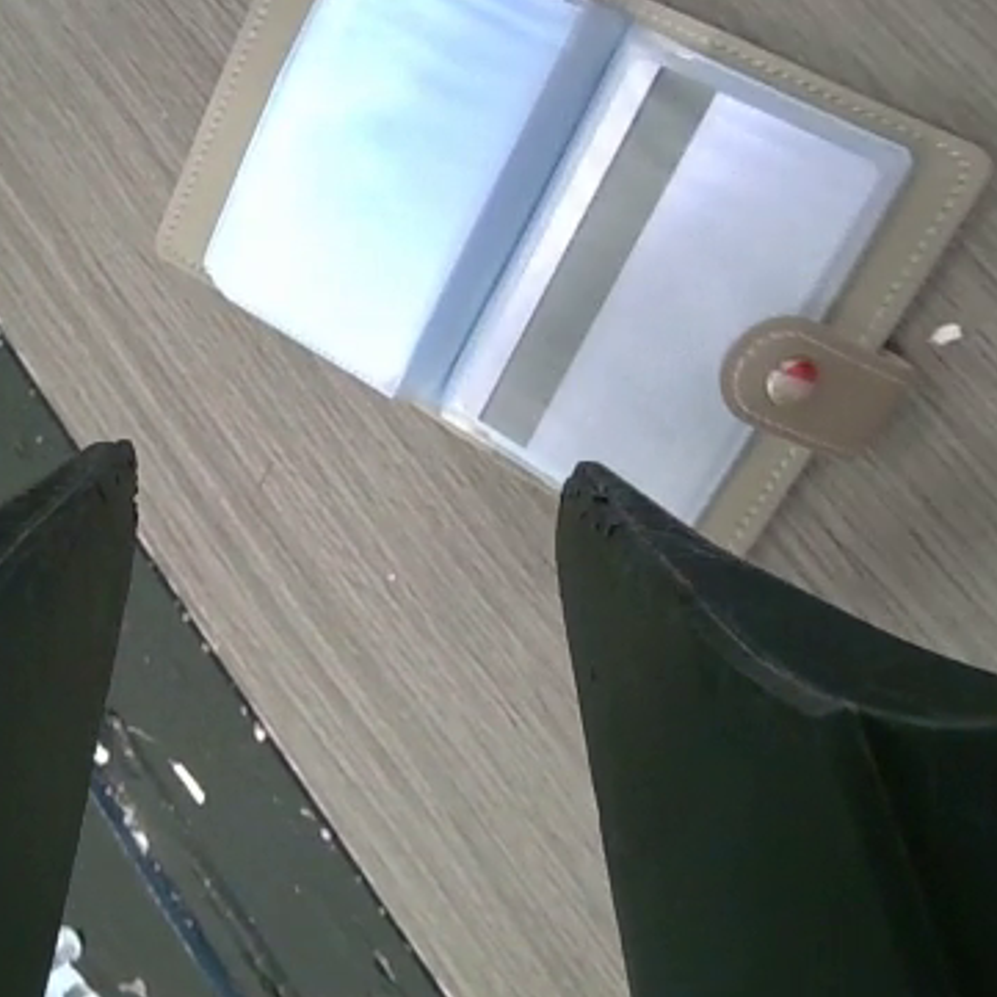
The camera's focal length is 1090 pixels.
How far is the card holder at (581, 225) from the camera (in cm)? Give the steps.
Physical span ≈ 16.5 cm
Edge pixels: (226, 73), (910, 381)
Span in pixels = sqrt((910 - 226)^2 + (381 - 73)^2) = 750 px
Depth = focal length * physical span / span in pixels = 1090 * 16.5 / 750 = 24.0 cm
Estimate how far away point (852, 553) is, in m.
0.220
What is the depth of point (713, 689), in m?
0.083
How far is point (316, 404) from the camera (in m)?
0.272
